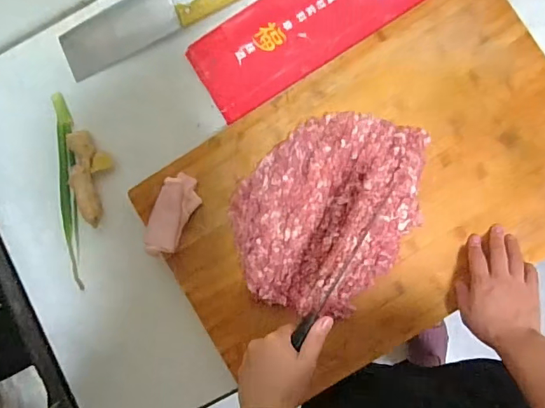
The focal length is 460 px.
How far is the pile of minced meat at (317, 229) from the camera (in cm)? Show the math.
Endpoints: (334, 113), (334, 317)
Actual span ~ 26.6 cm
Span in pixels = 317 - 113 = 204 px
Depth = focal length * actual span / span in pixels = 460 * 26.6 / 204 = 60.0 cm
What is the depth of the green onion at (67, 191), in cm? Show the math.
Endpoints: (61, 94), (74, 281)
Actual span ~ 26.7 cm
Span in pixels = sqrt((74 - 61)**2 + (281 - 94)**2) = 187 px
Depth = focal length * actual span / span in pixels = 460 * 26.7 / 187 = 65.7 cm
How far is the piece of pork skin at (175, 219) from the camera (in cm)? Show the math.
Endpoints: (190, 176), (151, 254)
Actual span ~ 11.8 cm
Span in pixels = sqrt((190 - 151)**2 + (254 - 176)**2) = 87 px
Depth = focal length * actual span / span in pixels = 460 * 11.8 / 87 = 62.4 cm
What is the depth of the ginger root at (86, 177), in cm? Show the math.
Endpoints: (87, 131), (95, 228)
Actual span ~ 13.7 cm
Span in pixels = sqrt((95 - 87)**2 + (228 - 131)**2) = 97 px
Depth = focal length * actual span / span in pixels = 460 * 13.7 / 97 = 65.0 cm
